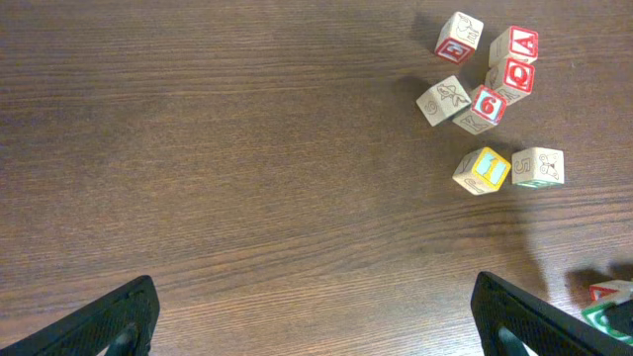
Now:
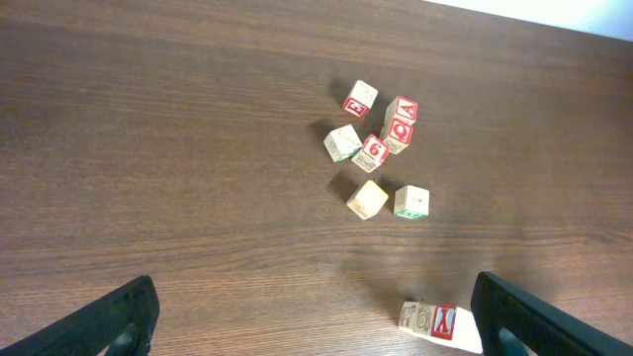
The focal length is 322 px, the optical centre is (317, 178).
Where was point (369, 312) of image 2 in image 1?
hidden
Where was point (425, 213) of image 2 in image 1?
[560, 180]
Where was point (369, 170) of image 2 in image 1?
[477, 132]
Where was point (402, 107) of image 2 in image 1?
[517, 41]
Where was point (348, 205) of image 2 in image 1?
[456, 179]
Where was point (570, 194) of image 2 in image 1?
out of view
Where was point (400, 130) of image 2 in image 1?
[518, 73]
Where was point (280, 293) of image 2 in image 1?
[387, 294]
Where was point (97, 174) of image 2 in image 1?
[159, 177]
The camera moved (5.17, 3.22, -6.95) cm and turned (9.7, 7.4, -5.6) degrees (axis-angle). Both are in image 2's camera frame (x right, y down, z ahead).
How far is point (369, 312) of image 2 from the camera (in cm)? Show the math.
Same point in image 1: hidden, so can't triangulate
Estimated depth ≈ 35.2 cm
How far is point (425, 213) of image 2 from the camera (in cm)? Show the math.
Same point in image 1: (560, 180)
Lens distortion: small
Without the rotation = (560, 180) rotated by (-9.7, -7.4, 5.6) degrees = (501, 253)
Disparity in x = 501 − 425 = 76 px
Pixels from centre = 501 − 317 = 184 px
Depth = (focal length × move right − pixels from centre × move ahead) / disparity = (322 × 5.17 − 184 × (-6.95)) / 76 = (1664.74 − (-1278.8)) / 76 = 2943.54 / 76 = 38.7 cm
